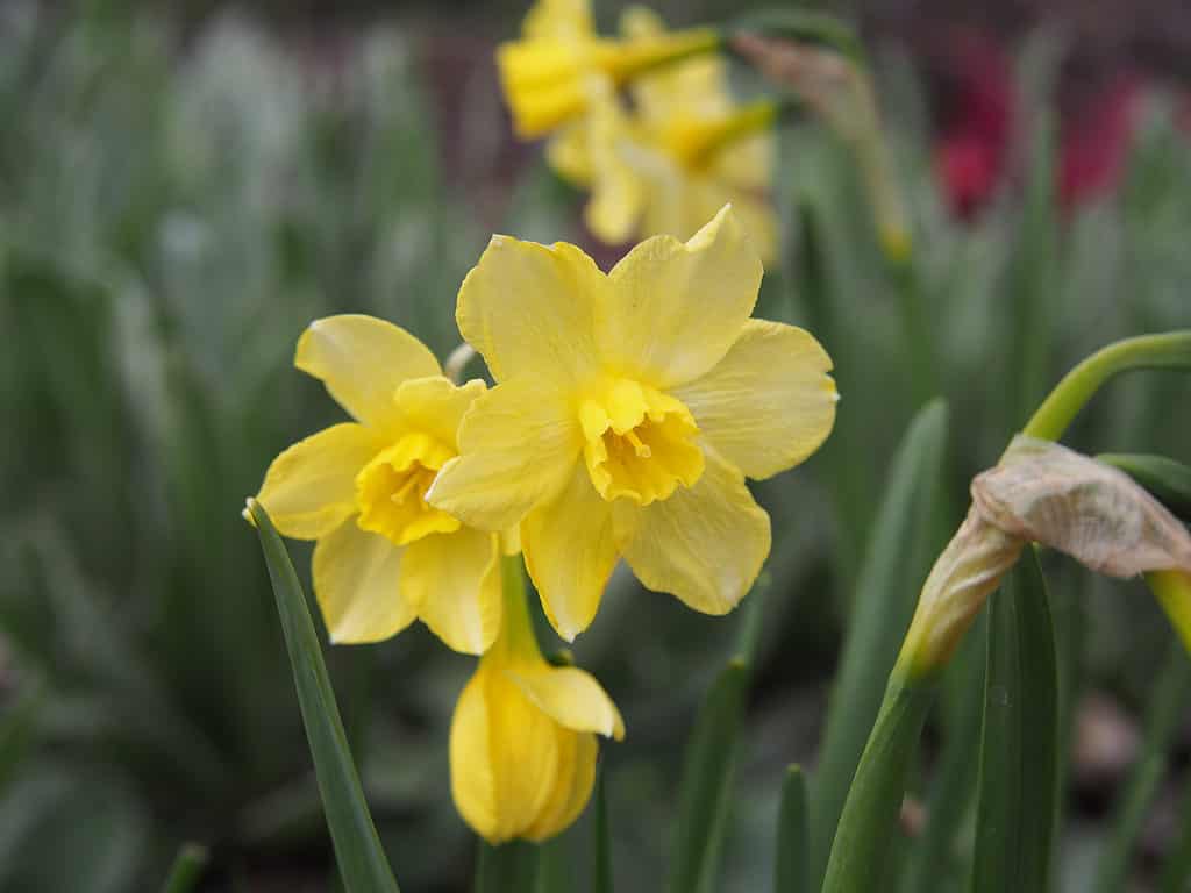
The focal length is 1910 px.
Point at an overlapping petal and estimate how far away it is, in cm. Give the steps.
Position in the image: (679, 302)
Endpoints: (617, 369), (746, 236)
Apparent span = √((746 − 617)² + (369 − 236)²) = 185 px
True span ≈ 2.3 cm
Depth = focal length × true span ÷ apparent span = 1910 × 2.3 ÷ 185 = 23.7 cm
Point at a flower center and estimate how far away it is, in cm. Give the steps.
Position in the image: (639, 443)
Endpoints: (592, 397), (691, 486)
Apparent span = √((691 − 592)² + (486 − 397)²) = 133 px
True span ≈ 1.6 cm
Depth = focal length × true span ÷ apparent span = 1910 × 1.6 ÷ 133 = 23.0 cm
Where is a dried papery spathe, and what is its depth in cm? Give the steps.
Position in the image: (957, 591)
Endpoints: (908, 672), (996, 527)
Apparent span = √((996 − 908)² + (672 − 527)²) = 170 px
True span ≈ 2.0 cm
Depth = focal length × true span ÷ apparent span = 1910 × 2.0 ÷ 170 = 22.5 cm
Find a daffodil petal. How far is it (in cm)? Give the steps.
Position in the image: (569, 552)
Endpoints: (567, 638), (577, 462)
Apparent span = √((577 − 567)² + (638 − 462)²) = 176 px
True span ≈ 2.1 cm
Depth = focal length × true span ÷ apparent span = 1910 × 2.1 ÷ 176 = 22.8 cm
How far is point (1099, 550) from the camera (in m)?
0.216
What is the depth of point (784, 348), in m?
0.239
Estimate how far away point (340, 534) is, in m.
0.253
